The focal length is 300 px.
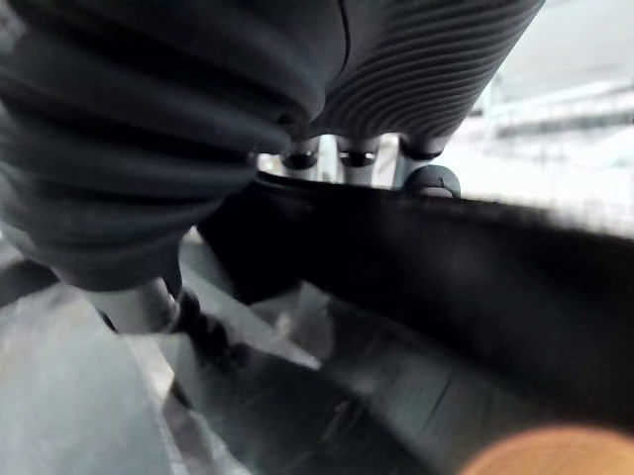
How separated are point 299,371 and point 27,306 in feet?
0.500

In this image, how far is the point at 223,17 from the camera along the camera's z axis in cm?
4.3

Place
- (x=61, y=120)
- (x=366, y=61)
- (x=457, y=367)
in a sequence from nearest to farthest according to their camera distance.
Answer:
(x=61, y=120), (x=366, y=61), (x=457, y=367)

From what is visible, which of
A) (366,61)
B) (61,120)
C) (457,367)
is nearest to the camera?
(61,120)

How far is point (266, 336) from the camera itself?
0.107 m

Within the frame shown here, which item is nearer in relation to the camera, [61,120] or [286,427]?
[61,120]

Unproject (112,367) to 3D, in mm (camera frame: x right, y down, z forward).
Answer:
(-71, 42, 107)

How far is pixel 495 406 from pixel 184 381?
0.317ft

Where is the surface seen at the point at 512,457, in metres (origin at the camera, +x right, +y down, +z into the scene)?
(0.056, 0.058, 0.083)

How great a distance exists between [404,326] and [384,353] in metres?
0.014

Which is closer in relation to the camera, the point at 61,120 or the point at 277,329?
the point at 61,120

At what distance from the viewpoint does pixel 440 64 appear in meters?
0.065

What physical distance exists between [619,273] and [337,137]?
90 millimetres

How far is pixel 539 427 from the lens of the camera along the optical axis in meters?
0.085

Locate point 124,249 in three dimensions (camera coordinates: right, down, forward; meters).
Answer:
(-0.039, 0.000, 0.063)

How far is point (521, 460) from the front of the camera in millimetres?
82

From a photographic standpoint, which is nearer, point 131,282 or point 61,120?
point 61,120

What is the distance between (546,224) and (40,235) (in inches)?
4.47

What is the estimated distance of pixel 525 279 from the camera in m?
0.086

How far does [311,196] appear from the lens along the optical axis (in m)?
0.111

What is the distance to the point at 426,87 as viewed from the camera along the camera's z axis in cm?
7.2

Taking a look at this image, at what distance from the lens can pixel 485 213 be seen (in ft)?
0.278
